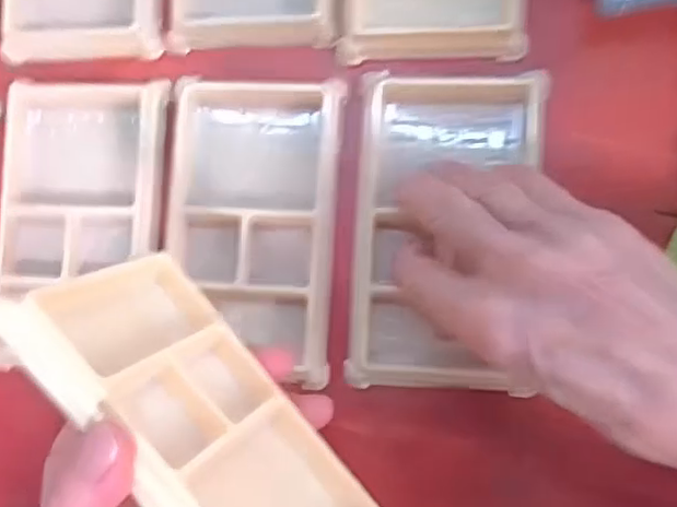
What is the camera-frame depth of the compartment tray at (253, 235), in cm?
30.1
